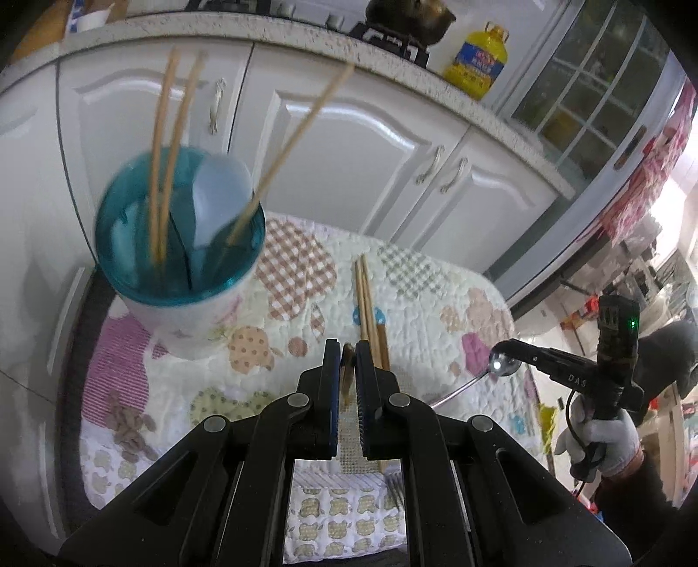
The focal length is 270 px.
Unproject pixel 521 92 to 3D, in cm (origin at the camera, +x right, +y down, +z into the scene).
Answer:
(74.1, -80.9, 72.3)

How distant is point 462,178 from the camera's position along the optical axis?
56.0 centimetres

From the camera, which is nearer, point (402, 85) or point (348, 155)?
point (402, 85)

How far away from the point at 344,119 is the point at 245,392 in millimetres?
459

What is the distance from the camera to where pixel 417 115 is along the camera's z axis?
0.427 m

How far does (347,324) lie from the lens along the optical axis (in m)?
0.297

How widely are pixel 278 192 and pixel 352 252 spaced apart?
27.9 cm

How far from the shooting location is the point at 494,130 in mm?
426

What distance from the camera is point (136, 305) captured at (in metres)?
0.115

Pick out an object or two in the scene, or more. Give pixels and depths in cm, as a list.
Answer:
- pale spoon (220, 196): 17.8 cm
- utensil cup (183, 301): 12.5 cm

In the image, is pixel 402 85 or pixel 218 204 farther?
pixel 402 85

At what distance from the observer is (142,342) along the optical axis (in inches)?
7.63

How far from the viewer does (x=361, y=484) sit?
0.195m

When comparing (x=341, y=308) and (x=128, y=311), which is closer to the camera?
(x=128, y=311)

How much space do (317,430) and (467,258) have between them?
34.39 inches

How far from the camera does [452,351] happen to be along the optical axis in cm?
33.3

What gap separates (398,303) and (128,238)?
1.008 feet

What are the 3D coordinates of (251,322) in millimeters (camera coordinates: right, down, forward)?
(-93, 37, 255)
